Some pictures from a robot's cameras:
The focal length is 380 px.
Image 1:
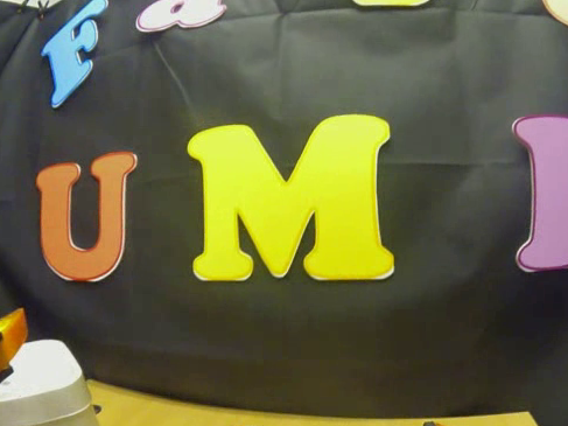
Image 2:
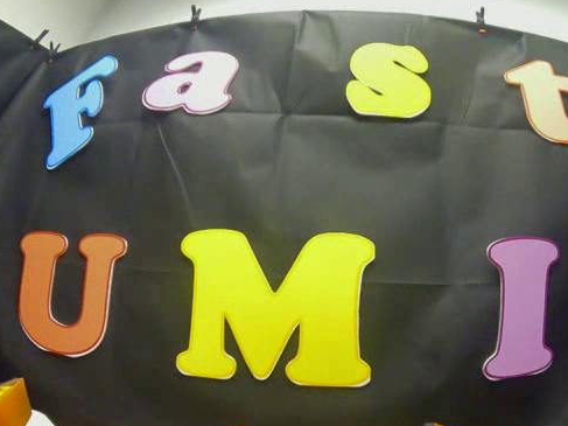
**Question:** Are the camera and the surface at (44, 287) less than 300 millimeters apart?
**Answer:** no

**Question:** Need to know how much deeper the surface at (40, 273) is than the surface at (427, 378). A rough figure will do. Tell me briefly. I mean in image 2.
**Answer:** About 146 millimeters further away.

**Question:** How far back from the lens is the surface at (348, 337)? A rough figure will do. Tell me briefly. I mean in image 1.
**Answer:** 590 millimeters or so.

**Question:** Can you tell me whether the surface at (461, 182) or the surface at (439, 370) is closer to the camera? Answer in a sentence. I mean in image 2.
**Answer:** The surface at (439, 370) is the nearer one.

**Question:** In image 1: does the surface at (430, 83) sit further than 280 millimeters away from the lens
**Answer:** yes

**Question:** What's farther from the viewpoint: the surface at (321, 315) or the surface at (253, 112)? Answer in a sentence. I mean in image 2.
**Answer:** The surface at (253, 112) is deeper.

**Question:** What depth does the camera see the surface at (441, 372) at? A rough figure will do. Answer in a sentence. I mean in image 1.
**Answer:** It's about 566 millimeters away.

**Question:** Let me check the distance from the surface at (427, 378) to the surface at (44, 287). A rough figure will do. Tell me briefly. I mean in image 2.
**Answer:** About 789 millimeters.

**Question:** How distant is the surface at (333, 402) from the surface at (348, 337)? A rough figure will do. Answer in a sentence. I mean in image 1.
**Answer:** It's about 180 millimeters.

